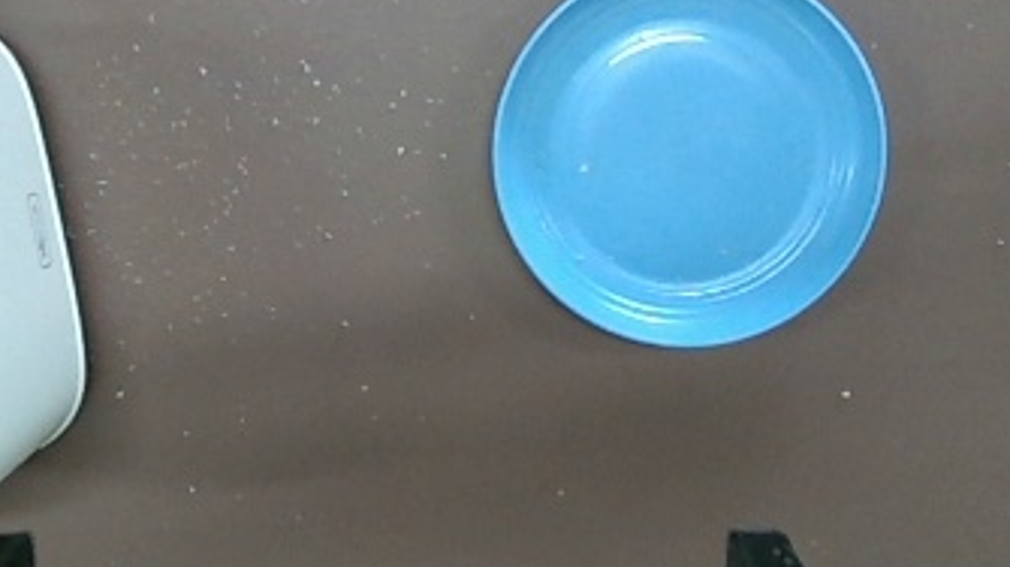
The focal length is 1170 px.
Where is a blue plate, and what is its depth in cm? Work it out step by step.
Pixel: (694, 116)
Edges: (495, 152), (884, 152)
Apparent span = 884 − 495 = 389 px
Real span ≈ 19.6 cm
Distance = focal length × real span ÷ apparent span = 1170 × 19.6 ÷ 389 = 59.0 cm
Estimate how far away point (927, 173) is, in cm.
61.1
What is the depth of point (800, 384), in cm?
61.9
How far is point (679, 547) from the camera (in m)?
0.626
